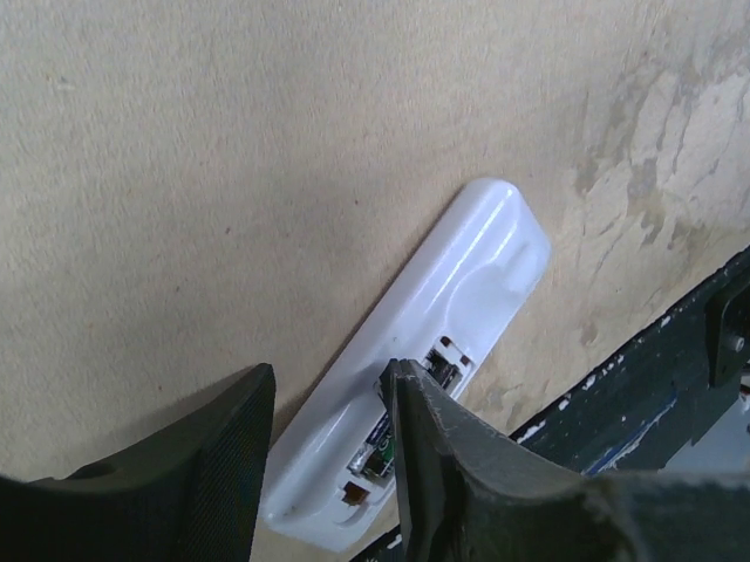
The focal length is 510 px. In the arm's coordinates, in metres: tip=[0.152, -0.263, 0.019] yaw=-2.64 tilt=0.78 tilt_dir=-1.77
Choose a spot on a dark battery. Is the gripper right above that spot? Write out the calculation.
Dark battery: at (374, 439)
Spot straight below the gripper: (316, 352)
Gap right in the image ≈ 0.012 m
Gap up in the image ≈ -0.027 m
Image right, in the arm's axes = (cos(yaw), sin(yaw)) = (cos(-2.64), sin(-2.64)) = (-0.877, -0.481)
Image up, in the arm's axes = (-sin(yaw), cos(yaw)) = (0.481, -0.877)
Move = gap right × image right + gap up × image up = 0.012 × (-0.877, -0.481) + (-0.027) × (0.481, -0.877) = (-0.024, 0.018) m
New position = tip + move = (0.152, -0.263) + (-0.024, 0.018) = (0.128, -0.245) m
Distance to move = √((-0.024)² + 0.018²) = 0.030 m
Lined up (within 0.02 m)? 0.030 ≥ 0.02, so no
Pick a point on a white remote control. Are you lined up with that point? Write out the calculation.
White remote control: at (448, 305)
Spot straight below the gripper: (316, 352)
Gap right in the image ≈ 0.040 m
Gap up in the image ≈ 0.013 m
Image right, in the arm's axes = (cos(yaw), sin(yaw)) = (cos(-2.64), sin(-2.64)) = (-0.877, -0.481)
Image up, in the arm's axes = (-sin(yaw), cos(yaw)) = (0.481, -0.877)
Move = gap right × image right + gap up × image up = 0.040 × (-0.877, -0.481) + 0.013 × (0.481, -0.877) = (-0.029, -0.031) m
New position = tip + move = (0.152, -0.263) + (-0.029, -0.031) = (0.123, -0.294) m
Distance to move = √((-0.029)² + (-0.031)²) = 0.042 m
Lined up (within 0.02 m)? 0.042 ≥ 0.02, so no
